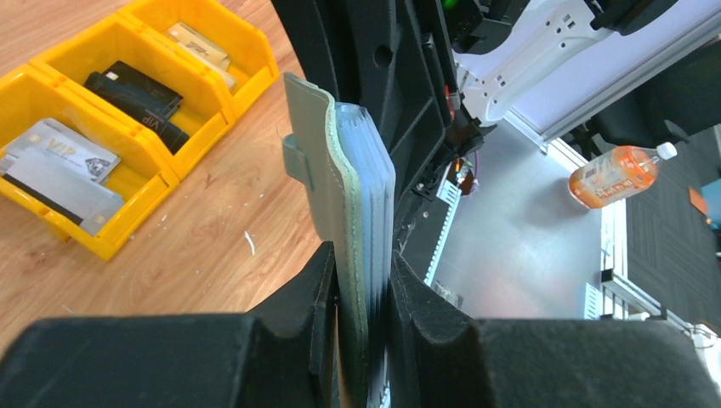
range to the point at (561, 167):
89.3 centimetres
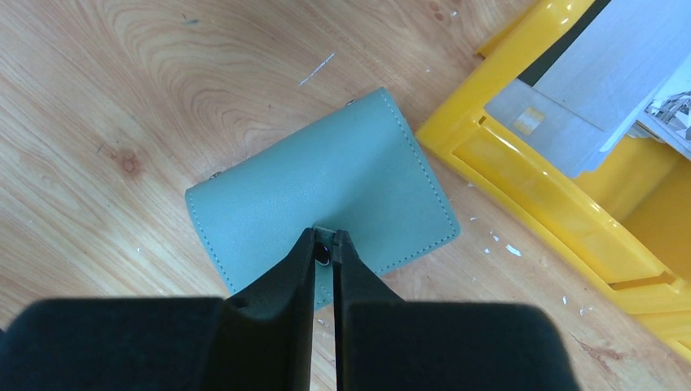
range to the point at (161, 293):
18.0 centimetres
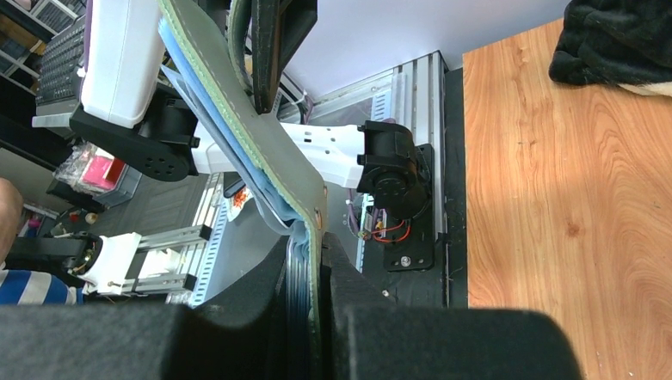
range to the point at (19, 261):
88.7 centimetres
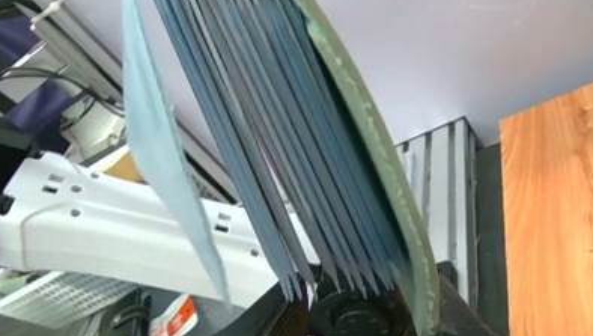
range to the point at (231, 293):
41.8 centimetres
